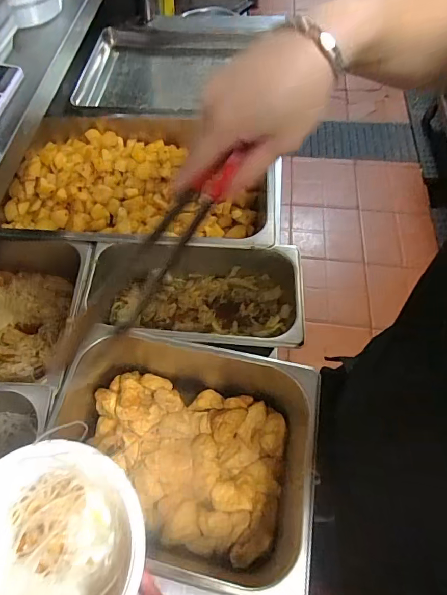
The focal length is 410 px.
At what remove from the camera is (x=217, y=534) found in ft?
1.790

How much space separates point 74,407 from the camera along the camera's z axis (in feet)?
1.954

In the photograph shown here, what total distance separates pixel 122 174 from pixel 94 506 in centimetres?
57.1

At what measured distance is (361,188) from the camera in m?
1.906

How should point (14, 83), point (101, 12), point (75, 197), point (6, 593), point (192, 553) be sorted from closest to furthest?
point (6, 593) < point (192, 553) < point (14, 83) < point (75, 197) < point (101, 12)

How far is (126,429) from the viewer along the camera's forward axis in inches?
23.49

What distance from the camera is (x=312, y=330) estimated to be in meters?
1.537

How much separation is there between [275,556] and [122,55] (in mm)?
1232

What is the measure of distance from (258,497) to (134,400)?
0.212 m

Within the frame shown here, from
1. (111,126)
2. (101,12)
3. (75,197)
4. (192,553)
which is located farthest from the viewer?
(101,12)

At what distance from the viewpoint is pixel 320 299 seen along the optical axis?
5.206 feet

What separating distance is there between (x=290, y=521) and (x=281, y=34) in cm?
54.4

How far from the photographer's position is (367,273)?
5.521 ft

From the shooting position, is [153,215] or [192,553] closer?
[192,553]

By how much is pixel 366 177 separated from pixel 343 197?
0.540 ft

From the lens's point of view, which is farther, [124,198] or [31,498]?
[124,198]

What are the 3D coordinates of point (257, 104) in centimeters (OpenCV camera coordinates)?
(2.0, -13.4, 28.4)

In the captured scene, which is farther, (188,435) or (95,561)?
(188,435)

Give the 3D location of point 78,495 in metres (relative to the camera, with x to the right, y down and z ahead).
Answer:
(-0.140, 0.187, 0.376)

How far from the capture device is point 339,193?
187.3 cm

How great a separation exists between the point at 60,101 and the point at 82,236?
0.657 m

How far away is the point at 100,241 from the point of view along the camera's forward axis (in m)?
0.627

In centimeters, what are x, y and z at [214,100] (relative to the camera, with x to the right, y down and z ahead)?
(-0.8, -13.7, 28.0)
